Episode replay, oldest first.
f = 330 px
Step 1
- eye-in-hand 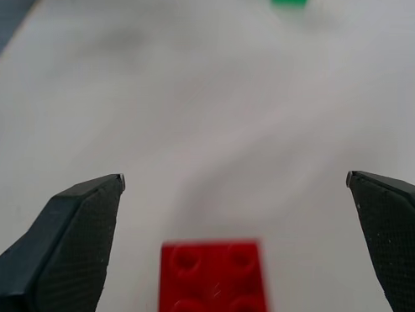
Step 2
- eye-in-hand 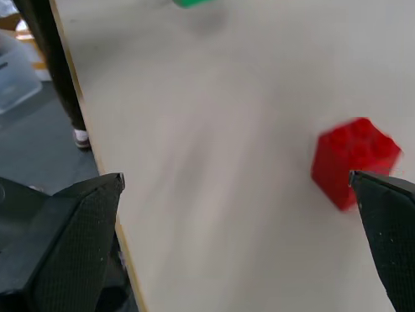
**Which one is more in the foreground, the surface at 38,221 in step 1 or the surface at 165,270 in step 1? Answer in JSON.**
{"answer": "surface at 38,221 in step 1"}

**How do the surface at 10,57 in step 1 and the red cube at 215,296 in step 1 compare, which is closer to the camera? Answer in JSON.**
{"answer": "red cube at 215,296 in step 1"}

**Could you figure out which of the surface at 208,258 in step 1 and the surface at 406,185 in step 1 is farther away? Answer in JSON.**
{"answer": "surface at 208,258 in step 1"}

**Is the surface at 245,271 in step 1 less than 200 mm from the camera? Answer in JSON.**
{"answer": true}

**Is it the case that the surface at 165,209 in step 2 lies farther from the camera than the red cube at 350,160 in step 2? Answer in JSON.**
{"answer": true}

